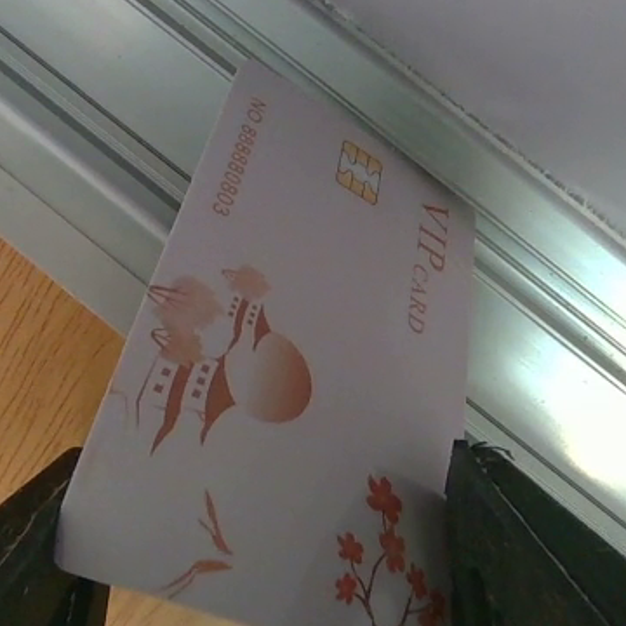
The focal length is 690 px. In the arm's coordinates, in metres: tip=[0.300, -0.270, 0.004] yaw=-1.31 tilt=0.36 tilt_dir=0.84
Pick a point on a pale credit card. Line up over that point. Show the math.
Pale credit card: at (258, 487)
Where the gripper would land: (274, 508)
Gap right in the image ≈ 0.002 m
Gap up in the image ≈ 0.012 m
Image right, in the arm's axes = (cos(yaw), sin(yaw)) = (cos(-1.31), sin(-1.31)) = (0.258, -0.966)
Image up, in the arm's axes = (-sin(yaw), cos(yaw)) = (0.966, 0.258)
Move = gap right * image right + gap up * image up = 0.002 * (0.258, -0.966) + 0.012 * (0.966, 0.258) = (0.012, 0.001) m
Goal = tip + move = (0.300, -0.270) + (0.012, 0.001) = (0.312, -0.269) m
Distance to move = sqrt(0.012^2 + 0.001^2) = 0.012 m
Lined up before the move (within 0.02 m)? 0.012 < 0.02, so yes
